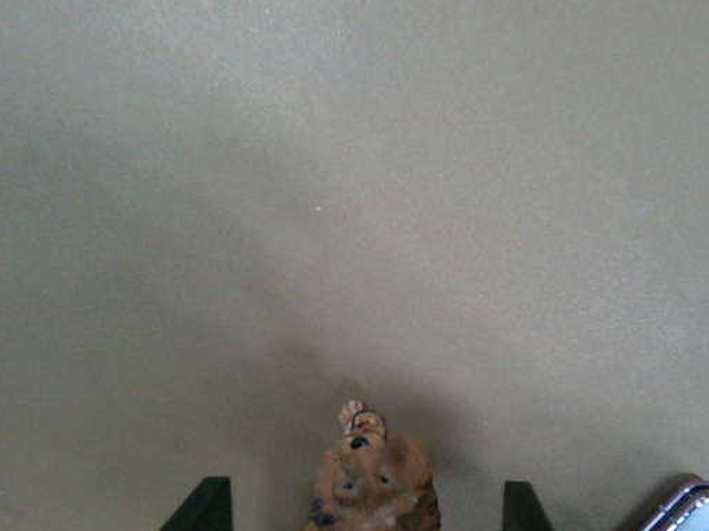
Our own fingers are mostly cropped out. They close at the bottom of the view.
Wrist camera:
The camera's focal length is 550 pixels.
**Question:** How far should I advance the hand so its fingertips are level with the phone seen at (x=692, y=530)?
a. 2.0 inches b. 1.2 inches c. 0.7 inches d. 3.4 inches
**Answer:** c. 0.7 inches

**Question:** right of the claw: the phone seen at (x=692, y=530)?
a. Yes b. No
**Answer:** a. Yes

